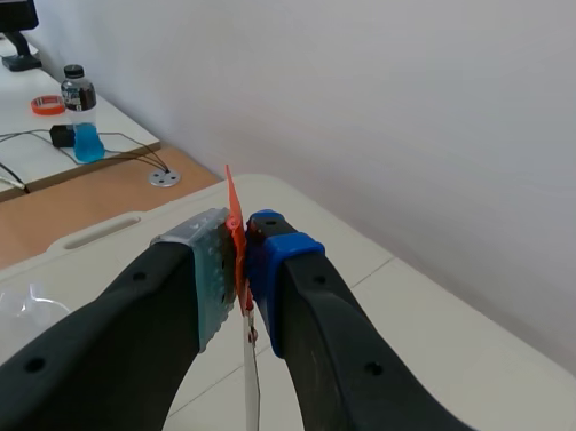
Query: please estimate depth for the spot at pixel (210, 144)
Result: 105.9 centimeters
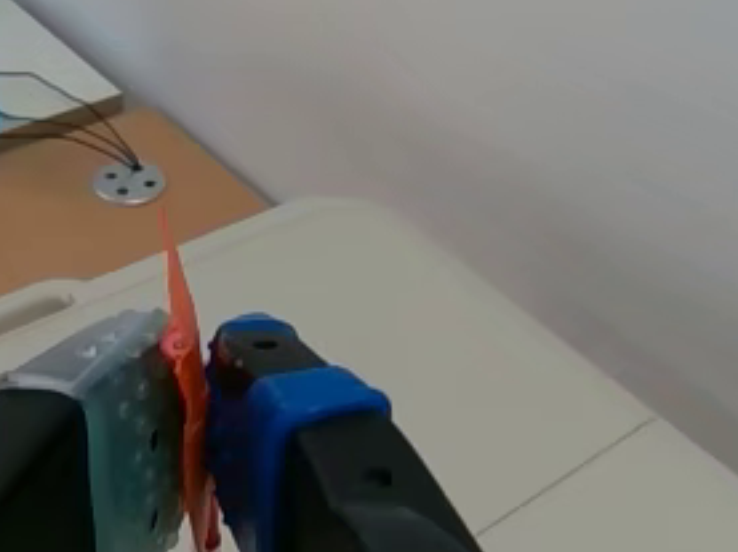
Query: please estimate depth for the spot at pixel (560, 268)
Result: 80.3 centimeters
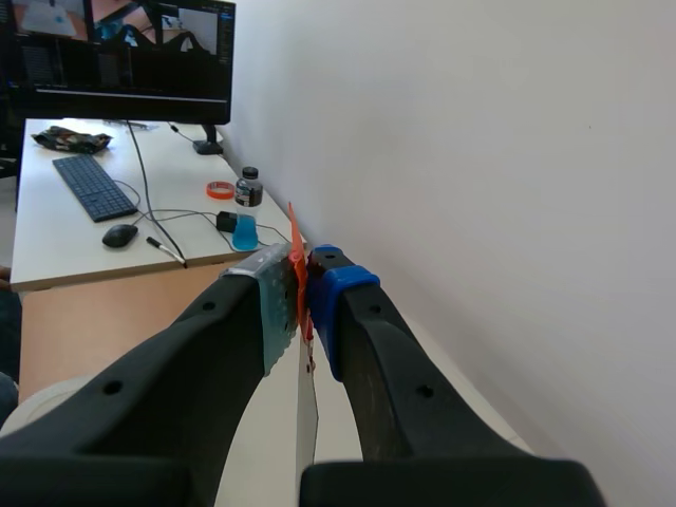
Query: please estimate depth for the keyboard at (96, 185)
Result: 119.9 centimeters
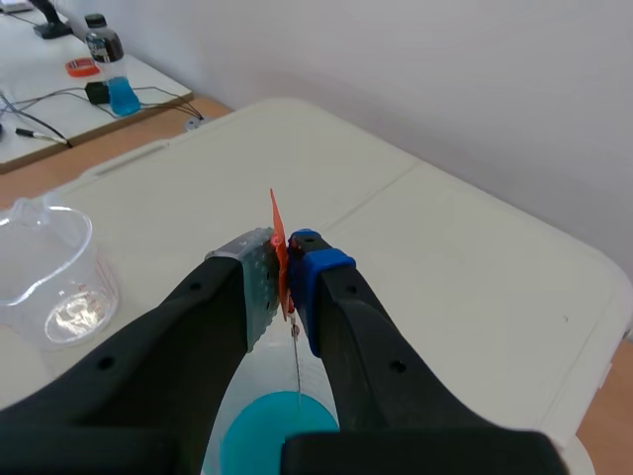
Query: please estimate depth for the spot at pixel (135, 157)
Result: 51.2 centimeters
